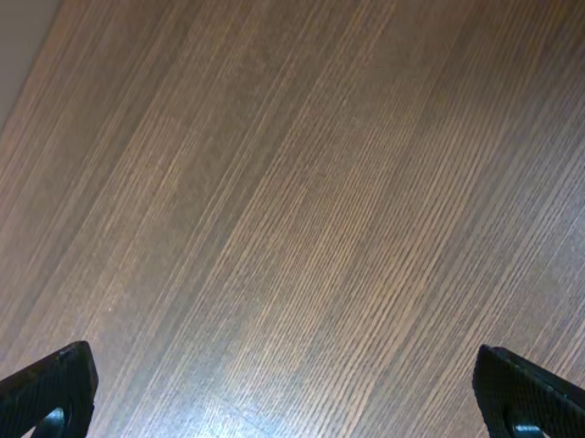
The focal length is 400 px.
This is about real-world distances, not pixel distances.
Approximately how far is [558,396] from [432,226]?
202 mm

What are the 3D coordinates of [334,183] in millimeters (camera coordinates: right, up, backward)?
(30, 26, -283)

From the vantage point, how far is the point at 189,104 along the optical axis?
32.0 cm

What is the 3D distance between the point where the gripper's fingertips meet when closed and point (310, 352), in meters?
0.19

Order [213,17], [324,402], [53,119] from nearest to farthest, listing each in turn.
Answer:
1. [324,402]
2. [213,17]
3. [53,119]

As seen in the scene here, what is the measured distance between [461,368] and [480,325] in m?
0.03

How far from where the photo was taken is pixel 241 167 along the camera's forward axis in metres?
0.30

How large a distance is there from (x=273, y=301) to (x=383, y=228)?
0.307ft

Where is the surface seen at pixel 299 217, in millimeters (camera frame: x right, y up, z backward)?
(5, 1, -287)

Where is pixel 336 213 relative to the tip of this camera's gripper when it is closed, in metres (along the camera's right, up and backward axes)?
(0.031, 0.038, -0.185)

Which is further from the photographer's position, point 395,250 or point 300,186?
point 300,186

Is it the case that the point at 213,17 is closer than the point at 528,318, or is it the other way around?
the point at 528,318

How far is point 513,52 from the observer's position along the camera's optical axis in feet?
0.85

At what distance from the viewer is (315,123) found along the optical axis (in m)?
0.29

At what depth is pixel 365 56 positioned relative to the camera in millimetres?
287

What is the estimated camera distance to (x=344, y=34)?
29.3 cm

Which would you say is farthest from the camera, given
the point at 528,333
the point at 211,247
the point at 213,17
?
the point at 213,17

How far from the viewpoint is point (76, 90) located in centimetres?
35.1

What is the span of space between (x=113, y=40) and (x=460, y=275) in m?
0.34

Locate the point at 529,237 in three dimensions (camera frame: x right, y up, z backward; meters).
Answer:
(0.149, -0.012, -0.246)

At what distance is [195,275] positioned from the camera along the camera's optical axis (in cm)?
30.3

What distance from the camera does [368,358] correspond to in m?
0.26

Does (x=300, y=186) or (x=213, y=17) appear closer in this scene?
(x=300, y=186)

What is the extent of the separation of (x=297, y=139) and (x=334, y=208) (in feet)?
0.19

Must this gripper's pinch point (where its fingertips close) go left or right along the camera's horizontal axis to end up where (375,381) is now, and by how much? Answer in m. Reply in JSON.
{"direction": "right", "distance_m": 0.055}

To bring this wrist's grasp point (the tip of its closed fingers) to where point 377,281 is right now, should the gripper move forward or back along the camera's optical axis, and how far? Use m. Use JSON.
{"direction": "forward", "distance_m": 0.172}

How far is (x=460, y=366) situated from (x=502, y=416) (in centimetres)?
18.3
